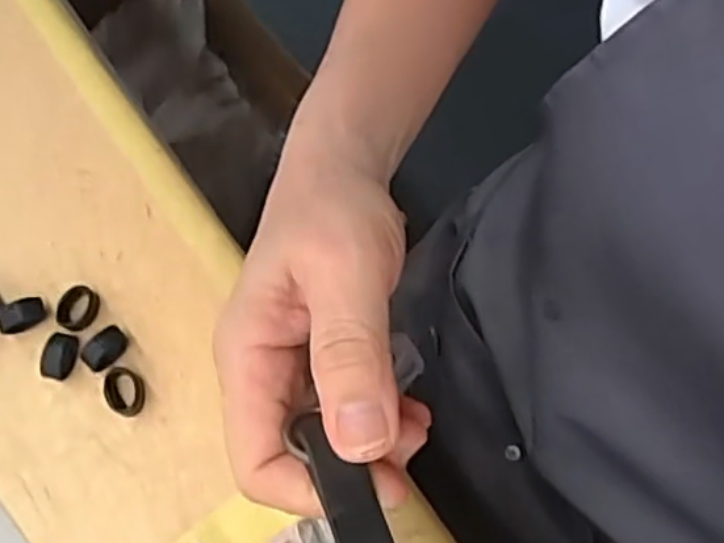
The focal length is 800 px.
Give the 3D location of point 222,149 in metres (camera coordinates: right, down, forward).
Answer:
(-0.181, -0.159, 1.030)

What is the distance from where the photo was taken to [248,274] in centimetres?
26.2

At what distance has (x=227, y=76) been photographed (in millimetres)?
1213

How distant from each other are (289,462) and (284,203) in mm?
87

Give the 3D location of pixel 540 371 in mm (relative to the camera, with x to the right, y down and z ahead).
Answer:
(81, 45, 369)

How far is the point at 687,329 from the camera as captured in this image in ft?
0.887

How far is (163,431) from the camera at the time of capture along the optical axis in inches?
13.42

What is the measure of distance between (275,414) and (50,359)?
0.487 feet

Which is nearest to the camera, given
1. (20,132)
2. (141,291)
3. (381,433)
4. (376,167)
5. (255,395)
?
(381,433)

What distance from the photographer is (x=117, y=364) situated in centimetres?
34.9

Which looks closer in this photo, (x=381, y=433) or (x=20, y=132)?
(x=381, y=433)

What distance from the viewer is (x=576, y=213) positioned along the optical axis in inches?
11.64

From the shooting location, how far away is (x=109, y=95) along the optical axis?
39.9cm

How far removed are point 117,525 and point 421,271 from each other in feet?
0.897

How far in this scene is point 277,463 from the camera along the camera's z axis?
0.787 ft

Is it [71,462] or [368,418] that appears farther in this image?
[71,462]

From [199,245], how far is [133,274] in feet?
0.110

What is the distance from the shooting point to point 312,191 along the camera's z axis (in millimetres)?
266

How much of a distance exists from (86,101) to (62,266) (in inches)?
3.46

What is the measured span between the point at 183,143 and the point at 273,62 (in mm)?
301

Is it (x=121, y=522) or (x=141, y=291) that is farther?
(x=141, y=291)

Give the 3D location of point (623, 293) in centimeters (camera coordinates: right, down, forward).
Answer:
(9.1, 0.8, 28.6)

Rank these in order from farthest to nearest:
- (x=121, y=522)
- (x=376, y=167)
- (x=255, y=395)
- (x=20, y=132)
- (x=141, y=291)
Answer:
(x=20, y=132) → (x=141, y=291) → (x=121, y=522) → (x=376, y=167) → (x=255, y=395)
